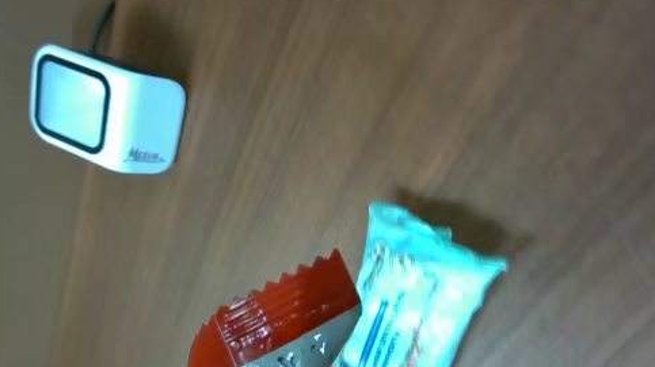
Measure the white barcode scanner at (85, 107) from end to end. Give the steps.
True size ≈ 14.0 cm
Edges: (32, 92), (179, 136)
Apparent size = √((179 − 32)² + (136 − 92)²) = 153 px
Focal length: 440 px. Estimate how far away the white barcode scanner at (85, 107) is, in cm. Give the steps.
Distance = focal length × true size ÷ apparent size = 440 × 14.0 ÷ 153 = 40.3 cm
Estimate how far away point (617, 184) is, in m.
0.211
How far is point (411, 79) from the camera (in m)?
0.270
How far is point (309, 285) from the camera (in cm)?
8.0
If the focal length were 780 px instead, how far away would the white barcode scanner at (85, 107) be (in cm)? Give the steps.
Distance = focal length × true size ÷ apparent size = 780 × 14.0 ÷ 153 = 71.4 cm
